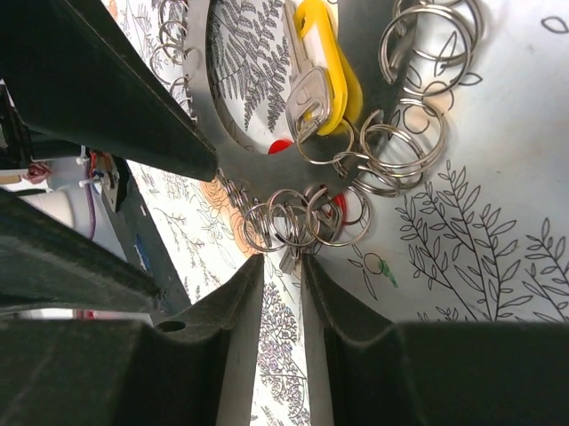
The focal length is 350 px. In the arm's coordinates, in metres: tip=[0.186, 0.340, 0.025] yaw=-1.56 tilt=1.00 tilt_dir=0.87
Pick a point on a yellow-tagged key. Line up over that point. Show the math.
Yellow-tagged key: at (311, 13)
Where the gripper would land: (296, 256)
Gap right in the picture ~ 0.009 m
Gap up in the picture ~ 0.094 m
Picture right, in the arm's axes = (cos(yaw), sin(yaw)) = (cos(-1.56), sin(-1.56)) = (0.011, -1.000)
Picture up, in the arm's axes = (-sin(yaw), cos(yaw)) = (1.000, 0.011)
Move = gap right * picture right + gap up * picture up = 0.009 * (0.011, -1.000) + 0.094 * (1.000, 0.011) = (0.094, -0.008) m
Goal = tip + move = (0.186, 0.340) + (0.094, -0.008) = (0.280, 0.332) m
Length of the move = sqrt(0.094**2 + (-0.008)**2) = 0.094 m
Lined up to begin with (within 0.02 m)? 0.094 >= 0.02, so no
